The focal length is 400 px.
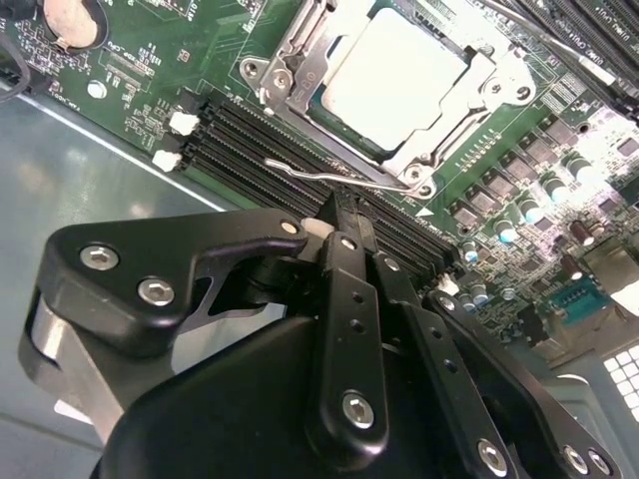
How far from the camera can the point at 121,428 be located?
0.173 ft

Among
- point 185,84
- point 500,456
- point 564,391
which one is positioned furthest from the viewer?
point 564,391

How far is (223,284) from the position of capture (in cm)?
10.5

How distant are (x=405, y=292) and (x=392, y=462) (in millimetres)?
54

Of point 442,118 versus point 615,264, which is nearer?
point 442,118

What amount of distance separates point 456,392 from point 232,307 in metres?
0.057

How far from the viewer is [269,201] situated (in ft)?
0.634

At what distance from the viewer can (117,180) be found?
0.186 meters

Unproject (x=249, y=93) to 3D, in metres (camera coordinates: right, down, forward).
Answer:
(-0.029, -0.061, 0.166)

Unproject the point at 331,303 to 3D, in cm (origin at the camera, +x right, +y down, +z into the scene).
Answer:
(0.3, 1.4, 8.6)

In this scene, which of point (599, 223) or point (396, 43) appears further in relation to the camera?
point (599, 223)

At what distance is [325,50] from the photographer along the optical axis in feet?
0.481

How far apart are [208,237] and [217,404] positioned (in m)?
0.040

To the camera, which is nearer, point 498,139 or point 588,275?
point 498,139

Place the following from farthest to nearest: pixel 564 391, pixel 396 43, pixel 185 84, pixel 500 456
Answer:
pixel 564 391 → pixel 185 84 → pixel 396 43 → pixel 500 456

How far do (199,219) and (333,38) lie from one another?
0.300ft

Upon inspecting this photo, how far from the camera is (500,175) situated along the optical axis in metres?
0.174

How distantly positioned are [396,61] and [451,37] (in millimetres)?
21

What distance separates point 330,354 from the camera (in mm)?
71

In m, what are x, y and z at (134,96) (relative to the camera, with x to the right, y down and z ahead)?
(-0.080, -0.062, 0.171)

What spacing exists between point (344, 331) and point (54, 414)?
8.3cm

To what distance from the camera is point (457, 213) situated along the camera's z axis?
0.184 meters

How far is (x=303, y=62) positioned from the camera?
0.494 ft
